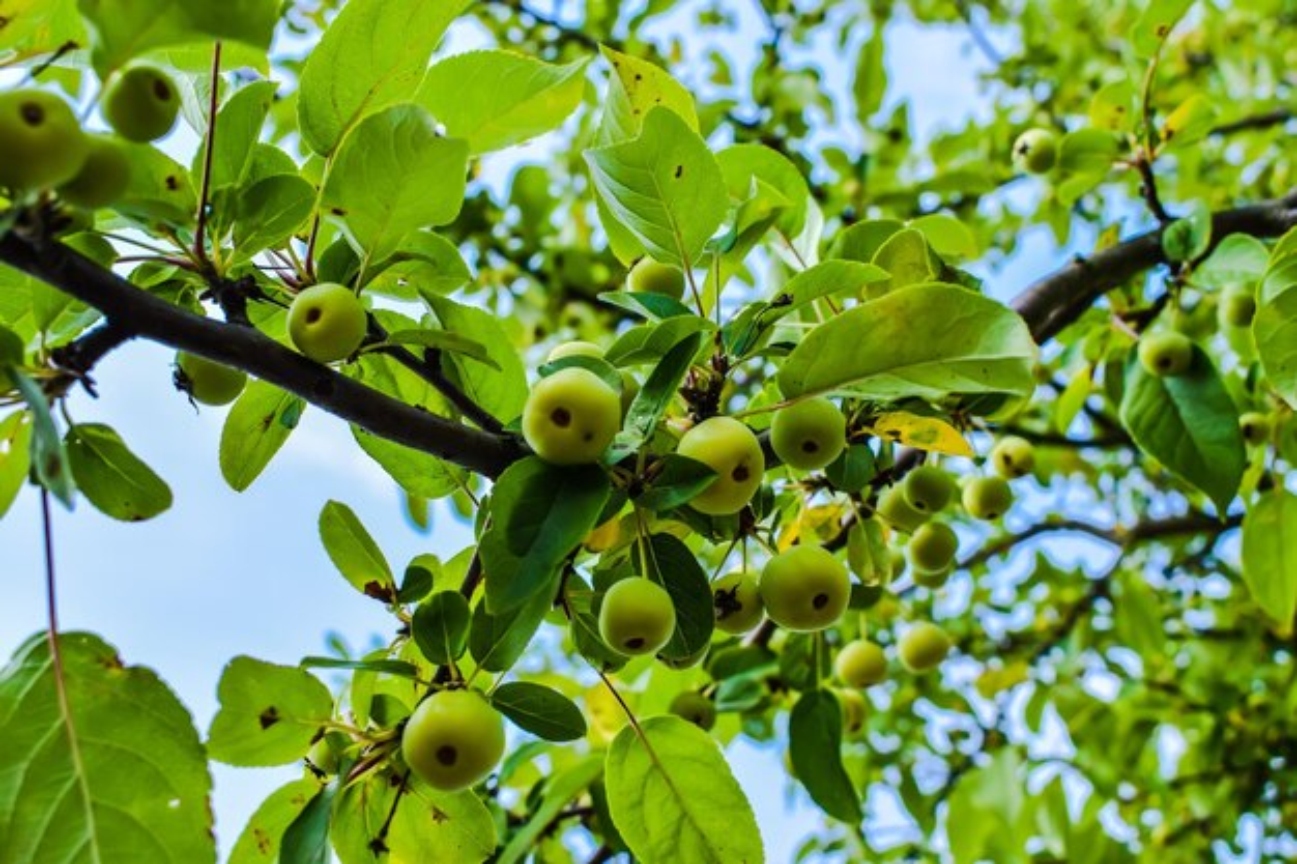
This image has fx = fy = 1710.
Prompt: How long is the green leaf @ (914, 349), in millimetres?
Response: 64

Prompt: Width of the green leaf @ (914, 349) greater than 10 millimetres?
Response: yes

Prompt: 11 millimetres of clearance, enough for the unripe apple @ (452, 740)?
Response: no

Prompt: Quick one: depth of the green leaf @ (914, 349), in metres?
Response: 0.443

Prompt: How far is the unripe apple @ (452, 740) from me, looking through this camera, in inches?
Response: 16.8

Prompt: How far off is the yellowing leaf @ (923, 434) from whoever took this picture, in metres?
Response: 0.503

